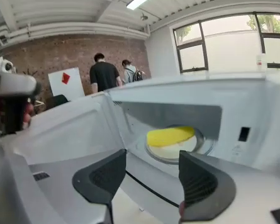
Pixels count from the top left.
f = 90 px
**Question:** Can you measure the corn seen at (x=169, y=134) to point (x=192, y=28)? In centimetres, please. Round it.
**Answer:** Roughly 364 cm.

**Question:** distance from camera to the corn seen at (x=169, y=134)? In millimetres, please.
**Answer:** Roughly 286 mm.

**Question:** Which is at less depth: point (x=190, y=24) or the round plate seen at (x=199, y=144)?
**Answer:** The round plate seen at (x=199, y=144).

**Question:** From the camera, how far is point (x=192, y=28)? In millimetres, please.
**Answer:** Roughly 2098 mm.

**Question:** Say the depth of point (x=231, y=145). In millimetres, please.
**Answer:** Roughly 96 mm.

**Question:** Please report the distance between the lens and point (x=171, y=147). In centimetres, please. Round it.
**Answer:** Roughly 27 cm.

